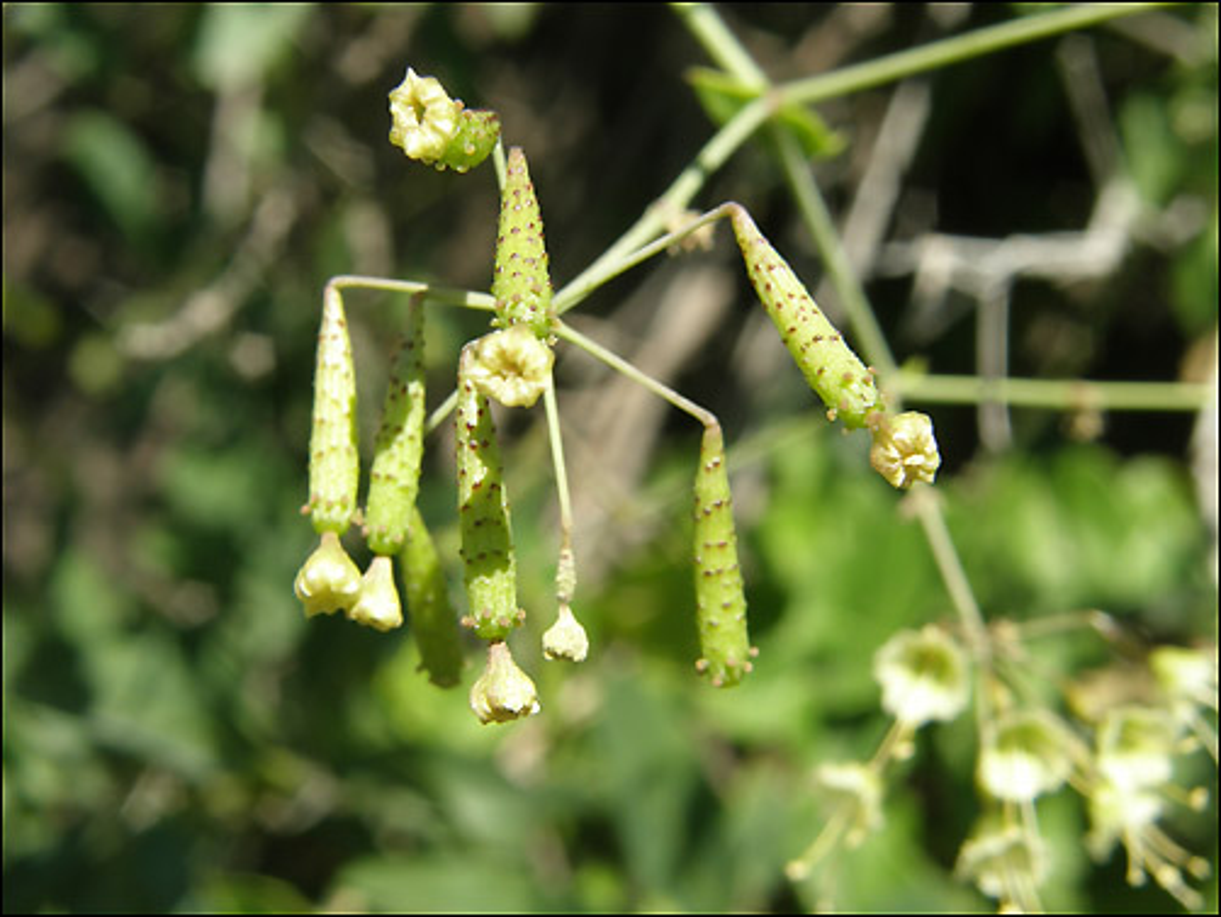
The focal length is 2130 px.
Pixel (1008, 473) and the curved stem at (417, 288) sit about 3.9 cm from each other.
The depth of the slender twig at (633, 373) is 6.6 cm.
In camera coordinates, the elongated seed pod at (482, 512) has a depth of 6.4 cm.
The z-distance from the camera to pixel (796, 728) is 9.2 cm.
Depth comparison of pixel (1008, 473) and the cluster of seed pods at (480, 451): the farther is pixel (1008, 473).
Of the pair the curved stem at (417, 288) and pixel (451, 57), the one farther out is pixel (451, 57).
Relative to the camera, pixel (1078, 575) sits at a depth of 9.5 cm.
